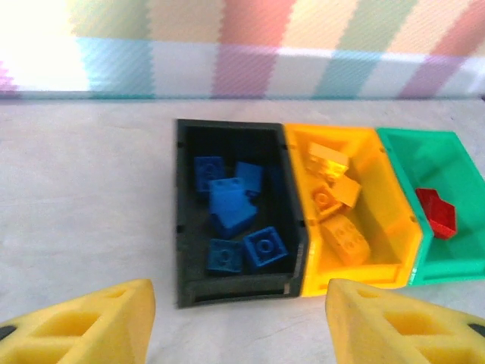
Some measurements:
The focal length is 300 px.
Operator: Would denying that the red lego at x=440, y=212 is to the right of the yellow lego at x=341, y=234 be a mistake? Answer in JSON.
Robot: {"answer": "yes"}
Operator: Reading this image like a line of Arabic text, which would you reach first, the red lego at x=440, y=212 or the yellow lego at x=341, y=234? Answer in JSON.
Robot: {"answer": "the red lego"}
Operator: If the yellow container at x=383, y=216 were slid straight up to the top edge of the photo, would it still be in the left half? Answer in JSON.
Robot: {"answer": "no"}
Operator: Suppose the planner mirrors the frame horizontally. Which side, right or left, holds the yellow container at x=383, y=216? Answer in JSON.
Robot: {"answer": "left"}
